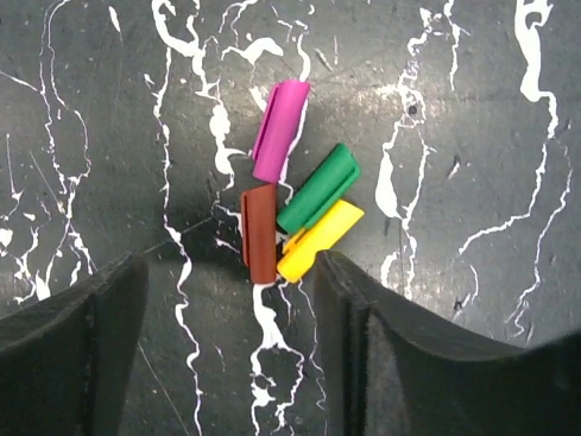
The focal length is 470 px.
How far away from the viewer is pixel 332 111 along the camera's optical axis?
0.193 meters

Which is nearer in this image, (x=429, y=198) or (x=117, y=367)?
(x=117, y=367)

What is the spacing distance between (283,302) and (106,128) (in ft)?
0.351

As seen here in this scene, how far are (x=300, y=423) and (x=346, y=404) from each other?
4.92 inches

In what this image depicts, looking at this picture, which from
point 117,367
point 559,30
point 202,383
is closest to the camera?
point 117,367

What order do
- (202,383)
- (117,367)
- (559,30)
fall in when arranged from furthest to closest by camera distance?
(202,383) > (559,30) > (117,367)

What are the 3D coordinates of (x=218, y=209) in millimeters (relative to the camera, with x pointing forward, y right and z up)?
(200, -31, 4)

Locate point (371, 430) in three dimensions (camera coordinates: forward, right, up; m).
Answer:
(0.086, 0.014, -0.038)

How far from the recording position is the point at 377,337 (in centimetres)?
8.2

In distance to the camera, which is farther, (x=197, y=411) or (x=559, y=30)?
(x=197, y=411)

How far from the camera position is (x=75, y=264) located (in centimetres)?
20.3

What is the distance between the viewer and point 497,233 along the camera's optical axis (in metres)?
0.204

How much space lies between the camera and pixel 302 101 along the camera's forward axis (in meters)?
0.184

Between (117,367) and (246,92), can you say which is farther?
(246,92)

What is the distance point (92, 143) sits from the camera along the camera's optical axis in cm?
19.3

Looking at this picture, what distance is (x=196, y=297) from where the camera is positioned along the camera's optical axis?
0.206 meters

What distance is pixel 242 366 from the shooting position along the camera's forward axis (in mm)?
213

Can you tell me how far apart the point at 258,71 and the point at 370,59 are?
0.045 m

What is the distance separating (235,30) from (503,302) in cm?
16.2

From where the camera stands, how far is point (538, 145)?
19.7 cm

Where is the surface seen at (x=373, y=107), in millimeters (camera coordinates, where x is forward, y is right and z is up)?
(193, 34, 45)

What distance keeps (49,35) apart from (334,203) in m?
0.138

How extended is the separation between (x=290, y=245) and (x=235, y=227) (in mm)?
25
